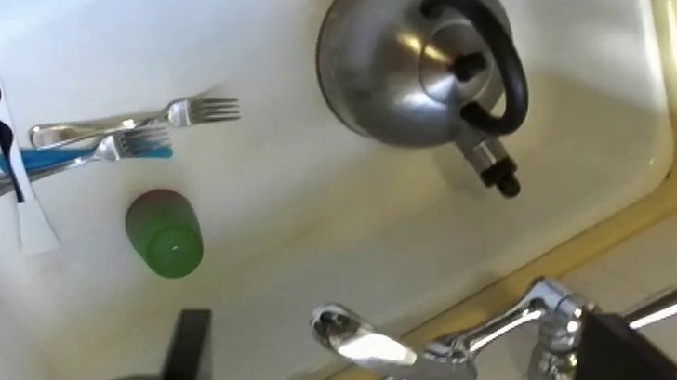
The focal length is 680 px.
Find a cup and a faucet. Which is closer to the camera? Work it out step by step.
Cup: pixel (166, 235), depth ≈ 64.8 cm
Faucet: pixel (446, 362), depth ≈ 49.0 cm
Comparison: 49.0 < 64.8
Closer to the camera: faucet
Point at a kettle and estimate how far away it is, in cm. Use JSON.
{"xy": [385, 56], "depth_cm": 66.4}
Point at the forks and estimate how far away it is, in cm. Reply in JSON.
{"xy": [179, 113], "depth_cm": 71.3}
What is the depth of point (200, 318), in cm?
15.1
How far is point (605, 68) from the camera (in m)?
0.72
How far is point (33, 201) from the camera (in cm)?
70.1
